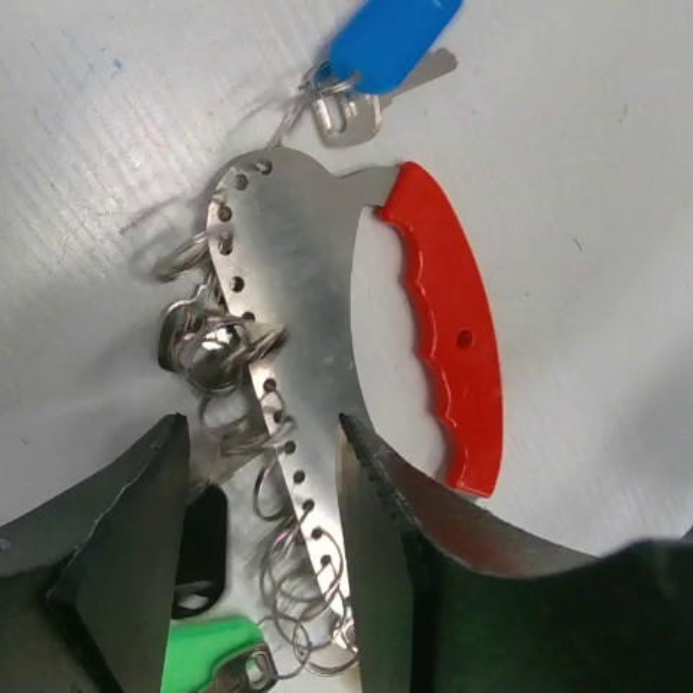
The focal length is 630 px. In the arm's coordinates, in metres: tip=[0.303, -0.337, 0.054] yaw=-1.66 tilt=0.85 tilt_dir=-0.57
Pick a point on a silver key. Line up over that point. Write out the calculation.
Silver key: pixel (360, 107)
Spot straight below the gripper: (216, 403)
Gap right in the picture ~ 0.044 m
Gap up in the picture ~ 0.083 m
Picture right, in the arm's axes = (cos(yaw), sin(yaw)) = (cos(-1.66), sin(-1.66)) = (-0.089, -0.996)
Picture up, in the arm's axes = (-sin(yaw), cos(yaw)) = (0.996, -0.089)
Move = gap right * picture right + gap up * picture up = 0.044 * (-0.089, -0.996) + 0.083 * (0.996, -0.089) = (0.079, -0.051) m
Target = tip + move = (0.303, -0.337) + (0.079, -0.051) = (0.382, -0.388) m
Length of the move = sqrt(0.079**2 + (-0.051)**2) = 0.094 m
Lined up before the move (within 0.02 m)? 0.094 >= 0.02, so no
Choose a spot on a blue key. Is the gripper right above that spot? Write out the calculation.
Blue key: pixel (384, 39)
Spot straight below the gripper: (216, 403)
Gap right in the picture ~ 0.046 m
Gap up in the picture ~ 0.101 m
Picture right, in the arm's axes = (cos(yaw), sin(yaw)) = (cos(-1.66), sin(-1.66)) = (-0.089, -0.996)
Picture up, in the arm's axes = (-sin(yaw), cos(yaw)) = (0.996, -0.089)
Move = gap right * picture right + gap up * picture up = 0.046 * (-0.089, -0.996) + 0.101 * (0.996, -0.089) = (0.097, -0.055) m
Target = tip + move = (0.303, -0.337) + (0.097, -0.055) = (0.400, -0.392) m
Length of the move = sqrt(0.097**2 + (-0.055)**2) = 0.112 m
Lined up (within 0.02 m)? 0.112 >= 0.02, so no
